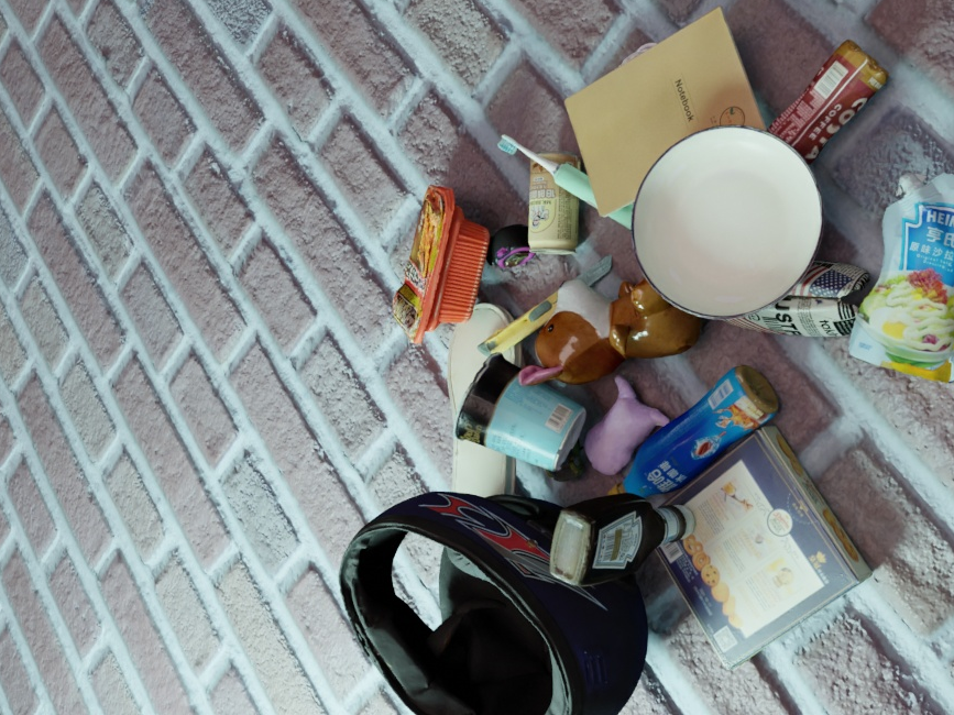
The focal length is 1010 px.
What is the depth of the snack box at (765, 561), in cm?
103.9
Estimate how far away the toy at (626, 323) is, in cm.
109.5
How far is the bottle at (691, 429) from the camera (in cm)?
107.4
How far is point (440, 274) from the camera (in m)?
1.19
